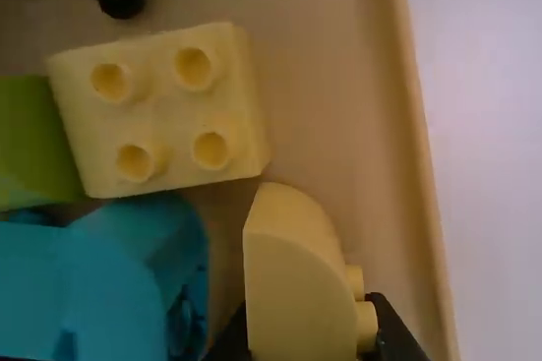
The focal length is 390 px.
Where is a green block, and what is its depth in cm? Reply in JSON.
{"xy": [28, 141], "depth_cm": 8.0}
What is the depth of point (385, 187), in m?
0.103
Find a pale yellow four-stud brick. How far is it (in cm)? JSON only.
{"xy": [165, 114], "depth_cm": 7.8}
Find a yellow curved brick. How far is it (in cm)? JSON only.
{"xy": [292, 281], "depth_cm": 7.0}
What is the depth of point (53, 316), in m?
0.084
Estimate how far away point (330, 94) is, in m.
0.096
